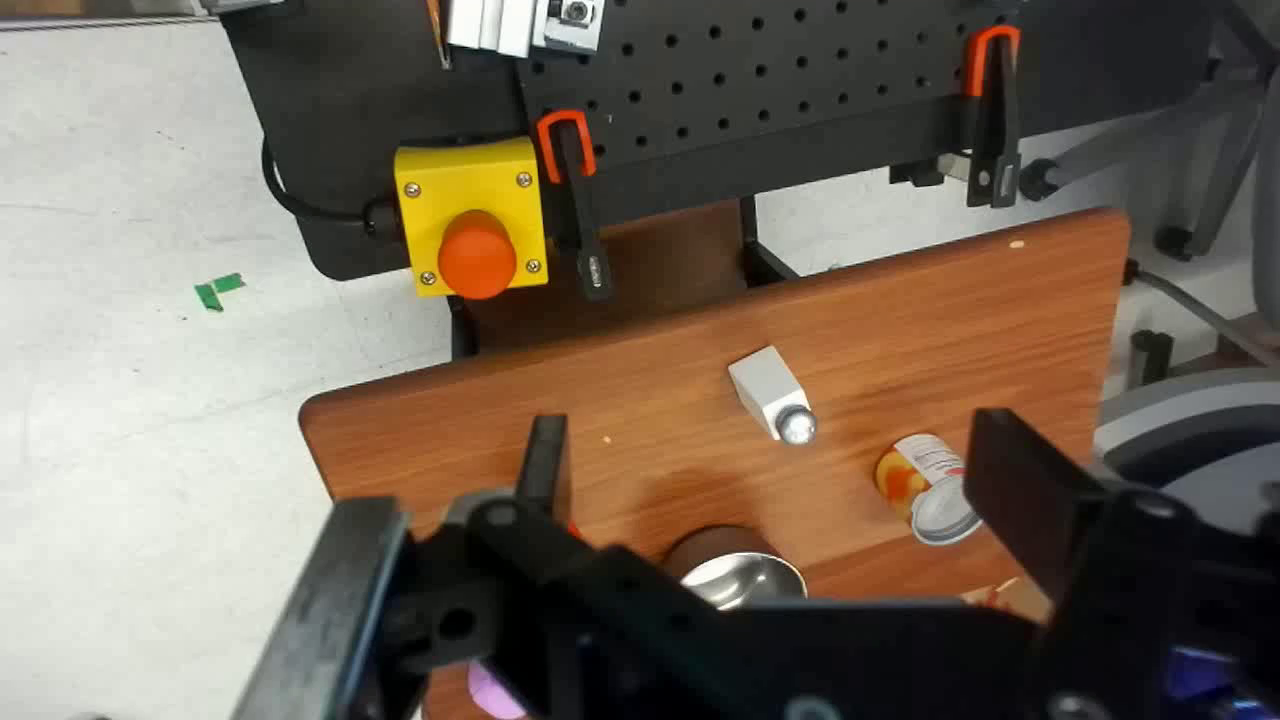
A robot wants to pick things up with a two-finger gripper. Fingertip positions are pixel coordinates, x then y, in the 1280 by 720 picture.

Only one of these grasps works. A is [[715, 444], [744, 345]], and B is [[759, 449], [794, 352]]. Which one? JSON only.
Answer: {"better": "B", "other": "misses"}

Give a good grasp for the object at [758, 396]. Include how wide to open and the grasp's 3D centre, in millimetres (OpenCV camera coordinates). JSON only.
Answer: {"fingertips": [[744, 425], [814, 382]], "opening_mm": 51, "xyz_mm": [87, 27, 460]}

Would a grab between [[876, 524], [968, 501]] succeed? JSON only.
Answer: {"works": true}

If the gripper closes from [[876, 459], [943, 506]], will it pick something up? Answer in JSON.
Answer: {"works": false, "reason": "finger_hits_object"}

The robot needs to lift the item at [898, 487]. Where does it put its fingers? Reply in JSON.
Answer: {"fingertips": [[873, 509], [956, 488]]}

